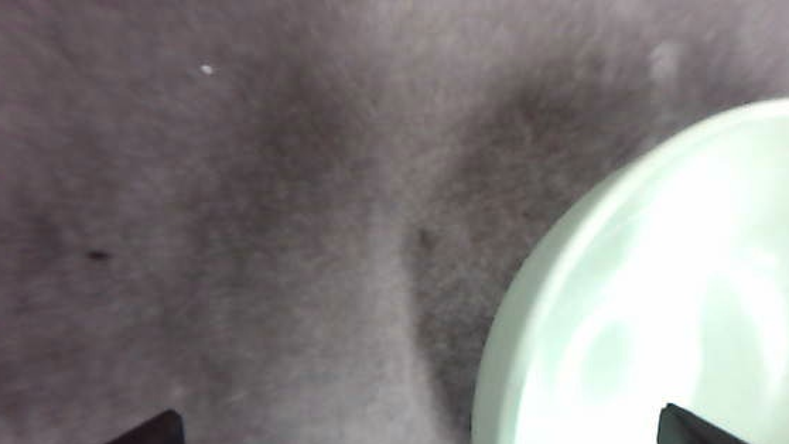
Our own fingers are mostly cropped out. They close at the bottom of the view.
### How much farther forward along the approach axis is the bowl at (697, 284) than the fingertips? (in millimeters) Format: JSON
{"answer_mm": 55}

### In the eye-in-hand camera, how far vertically is the bowl from the gripper's approach line? (in millimeters) Format: JSON Positive means down.
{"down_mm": -7}

### to reach the bowl do the jaws go right? Format: JSON
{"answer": true}

